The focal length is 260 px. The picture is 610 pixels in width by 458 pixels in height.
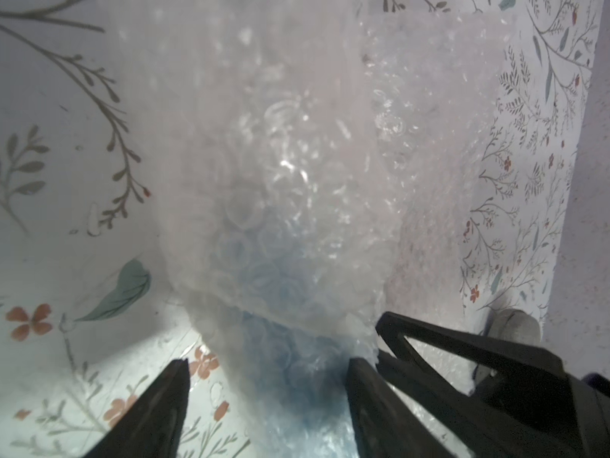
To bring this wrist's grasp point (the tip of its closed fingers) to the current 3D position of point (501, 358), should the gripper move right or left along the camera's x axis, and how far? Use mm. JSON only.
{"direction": "right", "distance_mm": 112}

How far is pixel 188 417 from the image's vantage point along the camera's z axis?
0.111 meters

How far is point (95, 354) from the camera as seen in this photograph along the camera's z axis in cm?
8.7

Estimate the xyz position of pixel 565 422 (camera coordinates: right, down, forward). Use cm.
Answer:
(11.6, 8.1, 13.2)

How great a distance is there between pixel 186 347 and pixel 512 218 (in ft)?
1.152

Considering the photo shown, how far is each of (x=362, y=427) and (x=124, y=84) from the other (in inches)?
5.26

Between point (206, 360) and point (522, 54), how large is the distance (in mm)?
358

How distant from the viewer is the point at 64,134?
0.074 m

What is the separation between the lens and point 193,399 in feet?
0.367

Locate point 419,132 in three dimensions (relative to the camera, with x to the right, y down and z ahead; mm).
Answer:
(67, -54, 161)

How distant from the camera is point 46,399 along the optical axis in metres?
0.080

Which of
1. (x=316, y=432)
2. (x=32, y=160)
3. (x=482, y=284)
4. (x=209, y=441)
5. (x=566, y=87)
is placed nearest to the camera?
(x=32, y=160)

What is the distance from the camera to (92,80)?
7.6 cm

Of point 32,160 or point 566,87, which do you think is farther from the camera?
point 566,87

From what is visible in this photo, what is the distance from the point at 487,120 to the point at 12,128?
303 millimetres

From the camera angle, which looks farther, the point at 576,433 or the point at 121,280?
the point at 576,433

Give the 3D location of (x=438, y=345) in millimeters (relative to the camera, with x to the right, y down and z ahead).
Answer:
(74, 62, 155)

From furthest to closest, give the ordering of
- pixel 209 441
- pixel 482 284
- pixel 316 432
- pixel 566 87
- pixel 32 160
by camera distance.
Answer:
pixel 566 87, pixel 482 284, pixel 209 441, pixel 316 432, pixel 32 160

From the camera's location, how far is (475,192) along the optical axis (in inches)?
9.86

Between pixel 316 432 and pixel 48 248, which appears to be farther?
pixel 316 432

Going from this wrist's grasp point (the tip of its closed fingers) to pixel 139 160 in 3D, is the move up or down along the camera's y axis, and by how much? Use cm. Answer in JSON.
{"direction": "up", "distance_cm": 7.3}

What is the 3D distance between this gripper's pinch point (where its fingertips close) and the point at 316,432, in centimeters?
2.6

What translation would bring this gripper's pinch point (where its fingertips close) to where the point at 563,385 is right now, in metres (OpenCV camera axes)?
(0.134, 0.020, 0.045)

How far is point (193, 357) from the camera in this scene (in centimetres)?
10.8

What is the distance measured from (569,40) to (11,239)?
0.508 m

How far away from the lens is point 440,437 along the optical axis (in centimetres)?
15.2

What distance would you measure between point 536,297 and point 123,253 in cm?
51.5
